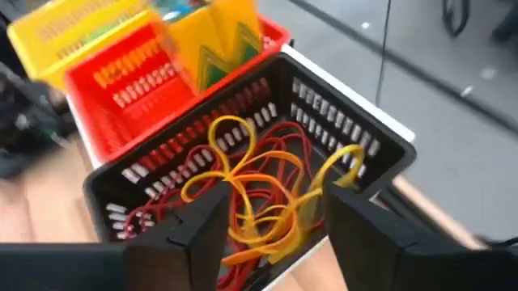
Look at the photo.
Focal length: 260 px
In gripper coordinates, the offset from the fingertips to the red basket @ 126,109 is 5.3 inches to the left, 0.1 inches up and 5.9 inches forward.
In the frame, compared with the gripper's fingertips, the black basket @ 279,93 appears higher.
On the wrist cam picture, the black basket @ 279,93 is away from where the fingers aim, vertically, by 1.0 inches up.
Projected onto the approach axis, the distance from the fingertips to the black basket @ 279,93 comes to 4.1 inches.
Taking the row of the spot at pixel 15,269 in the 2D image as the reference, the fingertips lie above it.
